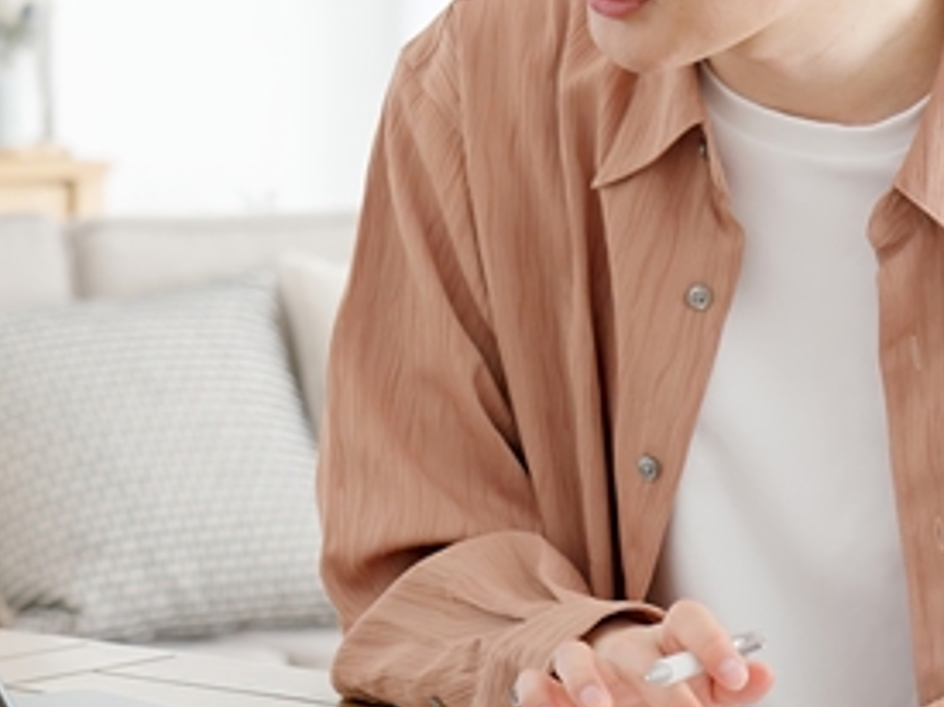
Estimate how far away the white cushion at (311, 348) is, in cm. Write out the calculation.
Endpoints: (345, 264), (318, 440)
Real size ≈ 22.5 cm
Size in the image = √((345 - 318)² + (440 - 264)²) = 178 px
Focal length ≈ 2980 px
Depth = focal length · real size / size in the image = 2980 · 22.5 / 178 = 376.7 cm
